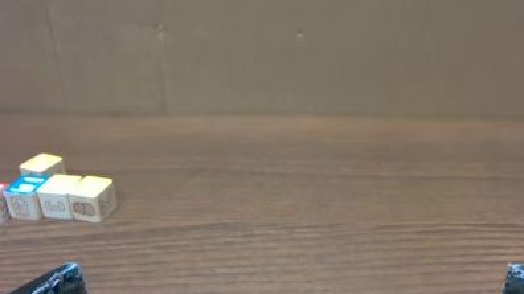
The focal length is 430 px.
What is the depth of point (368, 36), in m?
0.595
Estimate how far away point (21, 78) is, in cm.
61.8
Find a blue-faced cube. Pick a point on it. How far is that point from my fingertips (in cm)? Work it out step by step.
Where the fingertips would meet: at (290, 288), depth: about 9.5 cm
Blue-faced cube: at (23, 197), depth: about 39.7 cm
Ahead = object depth - fingertip depth = 39.7 - 9.5 = 30.2 cm
Right of the fingertips: about -25.0 cm
Down from the fingertips: about 2.8 cm
Distance = sqrt(ahead^2 + right^2 + down^2) = sqrt(30.2^2 + (-25.0)^2 + 2.8^2) = 39.3 cm
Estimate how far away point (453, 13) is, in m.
0.584
